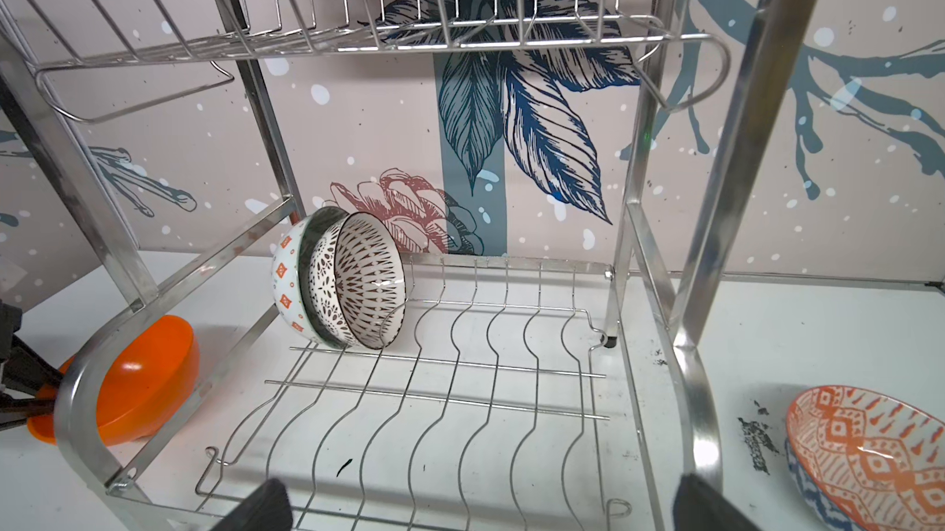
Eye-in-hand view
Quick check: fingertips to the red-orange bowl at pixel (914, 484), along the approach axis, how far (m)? 0.112
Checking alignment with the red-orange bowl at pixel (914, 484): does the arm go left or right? right
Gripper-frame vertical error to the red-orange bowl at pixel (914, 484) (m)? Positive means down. 0.153
